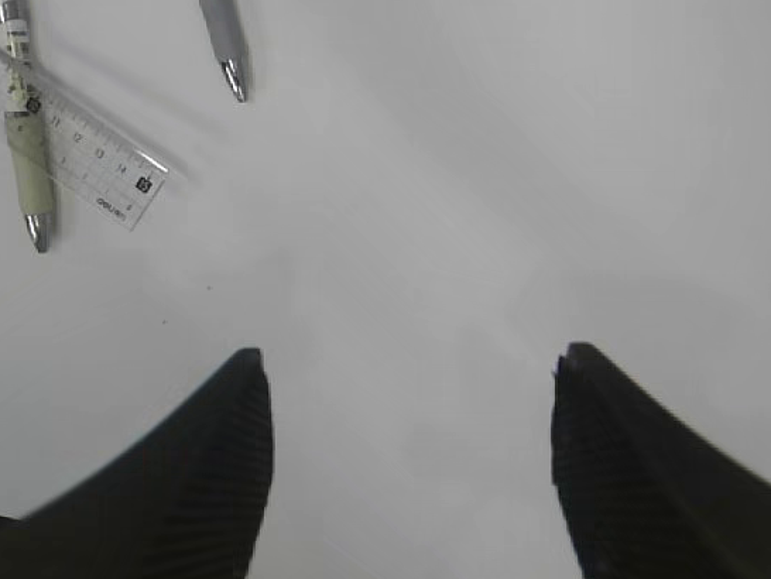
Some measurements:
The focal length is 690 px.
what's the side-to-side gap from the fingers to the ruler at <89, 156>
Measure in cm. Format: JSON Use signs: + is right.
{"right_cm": -11.7}

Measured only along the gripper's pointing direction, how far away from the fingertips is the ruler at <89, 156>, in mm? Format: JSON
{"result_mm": 151}

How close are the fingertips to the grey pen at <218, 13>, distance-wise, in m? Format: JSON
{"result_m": 0.186}

